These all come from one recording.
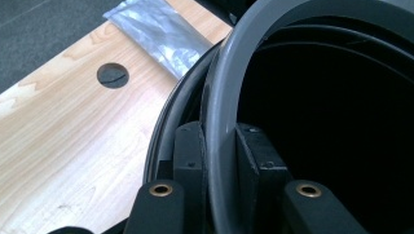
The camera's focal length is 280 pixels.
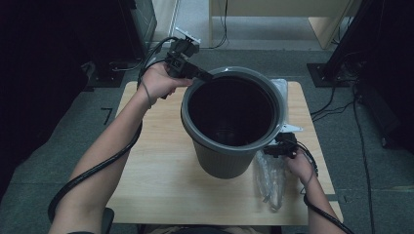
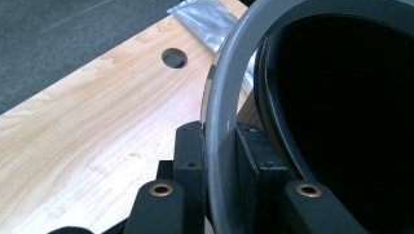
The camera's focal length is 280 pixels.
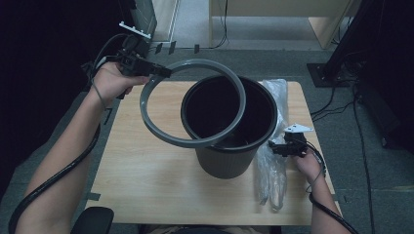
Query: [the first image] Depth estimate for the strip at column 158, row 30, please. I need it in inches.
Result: 18.4
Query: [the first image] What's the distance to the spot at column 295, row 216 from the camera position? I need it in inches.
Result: 2.5
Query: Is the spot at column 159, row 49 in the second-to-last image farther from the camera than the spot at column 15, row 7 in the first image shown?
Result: Nope
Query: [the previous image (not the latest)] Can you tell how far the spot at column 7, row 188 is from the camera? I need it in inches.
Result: 13.5
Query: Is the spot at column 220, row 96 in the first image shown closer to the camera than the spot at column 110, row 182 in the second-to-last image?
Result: Yep
